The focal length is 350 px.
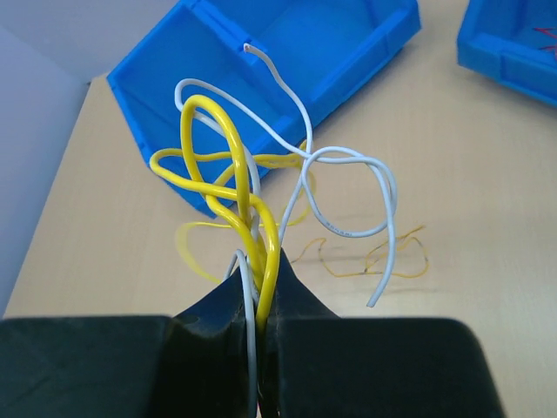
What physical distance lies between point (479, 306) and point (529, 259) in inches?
2.07

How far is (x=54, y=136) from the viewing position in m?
0.707

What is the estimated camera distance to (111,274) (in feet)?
1.555

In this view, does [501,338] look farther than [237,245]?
No

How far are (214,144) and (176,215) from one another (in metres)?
0.109

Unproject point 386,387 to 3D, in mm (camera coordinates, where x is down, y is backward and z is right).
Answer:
(15, -30, 9)

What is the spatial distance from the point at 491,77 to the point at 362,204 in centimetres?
15.8

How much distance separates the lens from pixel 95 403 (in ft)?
0.096

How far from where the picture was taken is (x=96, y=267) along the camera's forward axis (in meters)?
0.496

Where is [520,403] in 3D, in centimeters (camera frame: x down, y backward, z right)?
(13.1, -23.3, 16.4)

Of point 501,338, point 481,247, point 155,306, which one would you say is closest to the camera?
point 501,338

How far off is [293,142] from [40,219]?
1.718ft

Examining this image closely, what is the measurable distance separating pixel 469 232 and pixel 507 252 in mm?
31

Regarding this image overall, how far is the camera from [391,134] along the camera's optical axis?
1.158 ft

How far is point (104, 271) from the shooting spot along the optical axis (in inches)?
19.10

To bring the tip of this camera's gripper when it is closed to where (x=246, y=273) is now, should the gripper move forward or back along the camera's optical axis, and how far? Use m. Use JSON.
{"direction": "back", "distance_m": 0.039}

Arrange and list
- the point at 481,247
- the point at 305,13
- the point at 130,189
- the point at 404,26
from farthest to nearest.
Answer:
the point at 130,189 → the point at 305,13 → the point at 404,26 → the point at 481,247

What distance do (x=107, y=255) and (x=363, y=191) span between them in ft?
1.226

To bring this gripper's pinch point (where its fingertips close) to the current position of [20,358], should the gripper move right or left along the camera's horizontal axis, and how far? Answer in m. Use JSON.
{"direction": "left", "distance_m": 0.019}

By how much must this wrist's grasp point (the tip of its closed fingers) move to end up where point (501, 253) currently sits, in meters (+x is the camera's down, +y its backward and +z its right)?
(0.014, -0.120, 0.181)

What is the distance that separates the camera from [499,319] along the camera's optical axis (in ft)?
0.836

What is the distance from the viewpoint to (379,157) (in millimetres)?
350

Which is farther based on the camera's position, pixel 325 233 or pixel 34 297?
pixel 34 297

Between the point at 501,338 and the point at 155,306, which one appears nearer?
the point at 501,338

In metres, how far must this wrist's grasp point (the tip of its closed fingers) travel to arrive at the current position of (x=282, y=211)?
0.233

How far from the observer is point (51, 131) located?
703 mm

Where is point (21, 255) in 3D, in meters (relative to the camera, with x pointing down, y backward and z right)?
(0.083, -0.634, -0.483)
